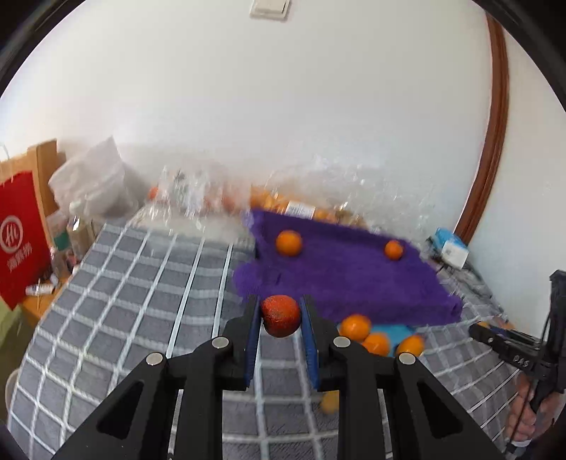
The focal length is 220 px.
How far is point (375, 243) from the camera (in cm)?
41.7
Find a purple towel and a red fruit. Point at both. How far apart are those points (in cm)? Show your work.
Purple towel: pixel (347, 280), depth ≈ 31.4 cm
Red fruit: pixel (280, 316), depth ≈ 10.5 cm
Difference in the image plane ≈ 10.2 cm
Depth difference = 31.4 − 10.5 = 20.9 cm
Distance = √(difference in the image plane² + depth difference²) = √(10.2² + 20.9²) = 23.3 cm
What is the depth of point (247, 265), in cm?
24.0
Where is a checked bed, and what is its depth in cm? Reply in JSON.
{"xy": [142, 301], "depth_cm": 20.0}
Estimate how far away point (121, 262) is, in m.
0.23
